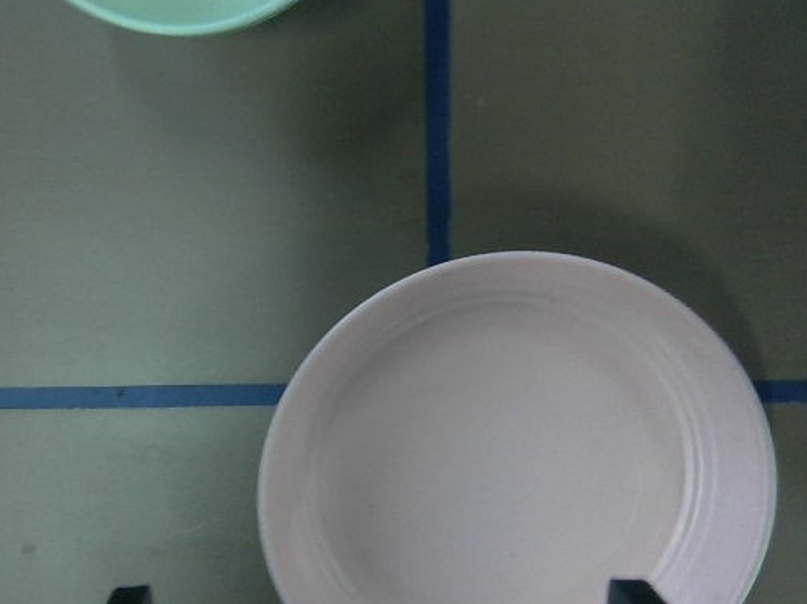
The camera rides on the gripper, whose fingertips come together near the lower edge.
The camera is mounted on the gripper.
<question>The cream plate located at (x=521, y=430) right of the gripper? Yes or no?</question>
<answer>Yes</answer>
<question>Tell me whether the jaws would still fall short of the cream plate located at (x=521, y=430) once pushed 9 cm along their axis. Yes or no?</question>
<answer>Yes</answer>
